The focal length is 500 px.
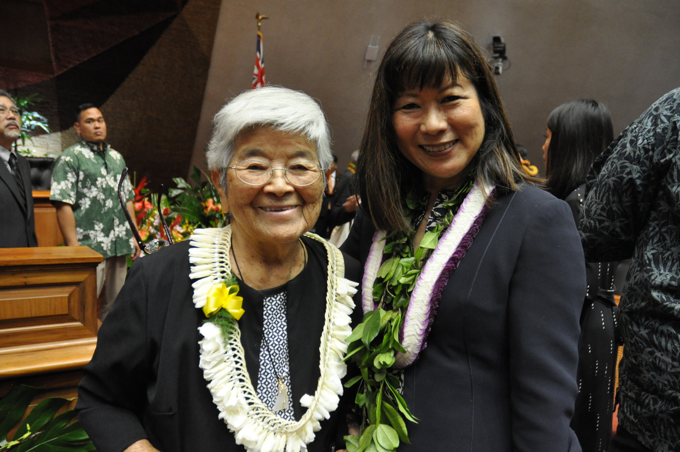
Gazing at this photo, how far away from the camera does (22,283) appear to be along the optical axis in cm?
197

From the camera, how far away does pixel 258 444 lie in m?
1.14

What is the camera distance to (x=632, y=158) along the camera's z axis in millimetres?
1338

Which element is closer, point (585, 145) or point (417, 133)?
point (417, 133)

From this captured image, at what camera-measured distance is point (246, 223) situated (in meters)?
1.25

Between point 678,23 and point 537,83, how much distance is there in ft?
7.15

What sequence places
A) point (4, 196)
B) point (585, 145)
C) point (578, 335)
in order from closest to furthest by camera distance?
point (578, 335), point (585, 145), point (4, 196)

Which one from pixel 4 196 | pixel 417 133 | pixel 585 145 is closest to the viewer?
pixel 417 133

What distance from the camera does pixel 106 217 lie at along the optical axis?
4.13 metres

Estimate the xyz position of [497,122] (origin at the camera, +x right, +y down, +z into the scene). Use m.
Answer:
(0.39, -0.26, 1.24)

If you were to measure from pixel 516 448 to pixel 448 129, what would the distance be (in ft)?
2.32

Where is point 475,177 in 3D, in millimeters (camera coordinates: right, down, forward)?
(328, -118, 1219)

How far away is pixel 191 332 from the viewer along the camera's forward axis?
3.91 feet

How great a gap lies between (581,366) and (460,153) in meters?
1.40

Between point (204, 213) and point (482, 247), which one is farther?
point (204, 213)

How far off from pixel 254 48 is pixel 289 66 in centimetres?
70

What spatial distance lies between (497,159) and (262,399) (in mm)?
802

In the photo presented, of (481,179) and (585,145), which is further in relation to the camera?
(585,145)

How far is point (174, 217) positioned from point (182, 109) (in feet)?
14.1

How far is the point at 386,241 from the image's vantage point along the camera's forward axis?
135 centimetres

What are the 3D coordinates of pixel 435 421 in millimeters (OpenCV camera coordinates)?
(207, 423, 1088)

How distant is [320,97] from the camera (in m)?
9.11

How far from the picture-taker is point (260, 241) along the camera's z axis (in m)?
1.30
